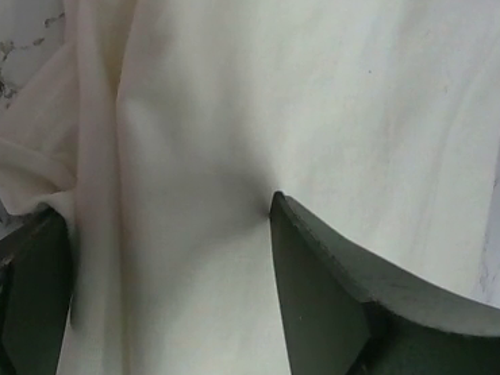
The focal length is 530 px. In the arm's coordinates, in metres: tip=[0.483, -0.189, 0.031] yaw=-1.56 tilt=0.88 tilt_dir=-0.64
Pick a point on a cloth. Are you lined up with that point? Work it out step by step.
Cloth: at (306, 45)
Going straight down, the gripper lands at: (170, 211)
Error right in the image ≈ 0.039 m
Error up in the image ≈ 0.046 m
Image right, in the arm's axes = (cos(yaw), sin(yaw)) = (cos(-1.56), sin(-1.56)) = (0.011, -1.000)
Image up, in the arm's axes = (-sin(yaw), cos(yaw)) = (1.000, 0.011)
Move = error right * image right + error up * image up = 0.039 * (0.011, -1.000) + 0.046 * (1.000, 0.011) = (0.046, -0.038) m
Goal = tip + move = (0.483, -0.189) + (0.046, -0.038) = (0.529, -0.227) m
Length of the move = sqrt(0.046^2 + (-0.038)^2) = 0.060 m
Lined up (within 0.02 m)? 0.060 >= 0.02, so no
